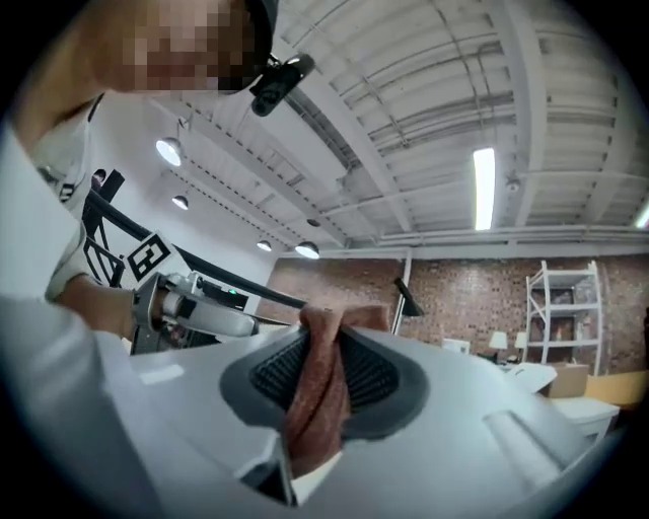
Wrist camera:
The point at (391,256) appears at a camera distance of 3.18 m.
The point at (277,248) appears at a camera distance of 6.09 m.
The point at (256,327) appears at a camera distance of 0.14 m.
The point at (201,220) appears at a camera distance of 4.23 m.
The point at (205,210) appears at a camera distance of 4.30 m.
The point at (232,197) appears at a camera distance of 3.89 m.
